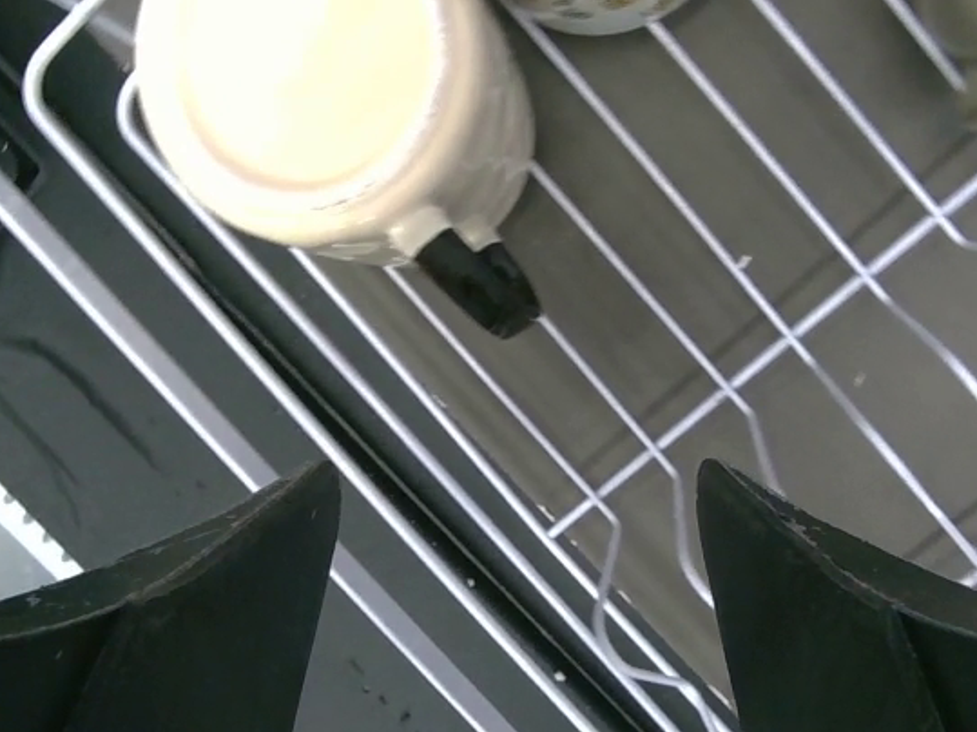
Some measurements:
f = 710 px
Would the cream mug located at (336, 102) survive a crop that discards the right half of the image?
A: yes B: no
A
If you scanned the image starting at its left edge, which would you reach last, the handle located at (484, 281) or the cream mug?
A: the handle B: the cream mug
A
